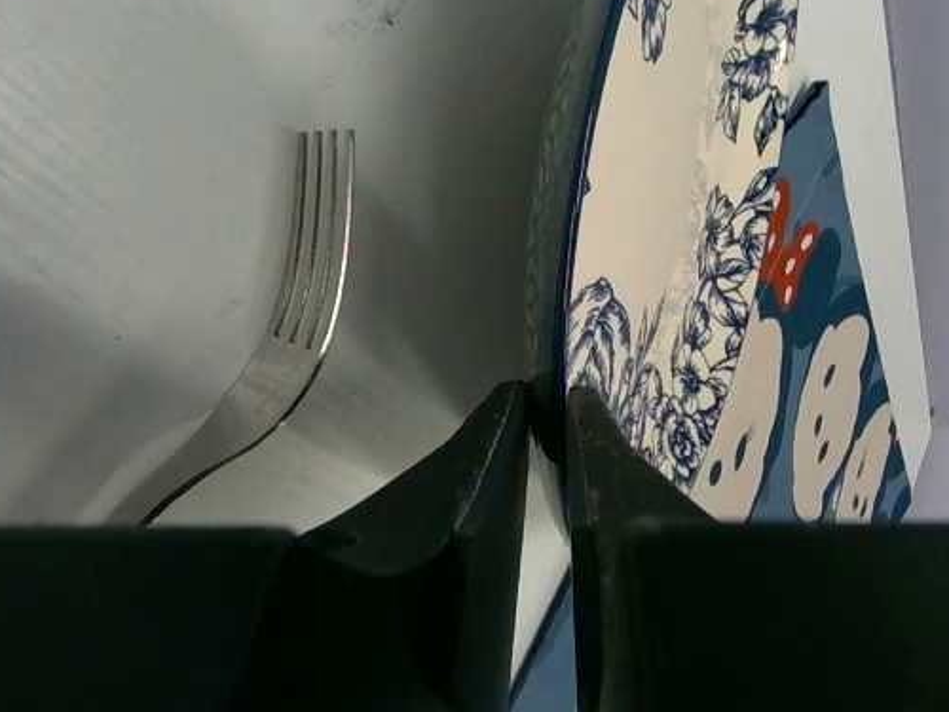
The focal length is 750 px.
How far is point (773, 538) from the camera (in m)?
0.03
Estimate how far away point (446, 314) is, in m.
0.20
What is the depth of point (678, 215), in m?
0.23
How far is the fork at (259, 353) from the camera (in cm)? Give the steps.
True span ≈ 7.6 cm
Opposite edges: (196, 485), (354, 156)
Apparent span = √((354 − 196)² + (485 − 156)²) = 365 px
Depth = focal length × true span ÷ apparent span = 750 × 7.6 ÷ 365 = 15.6 cm
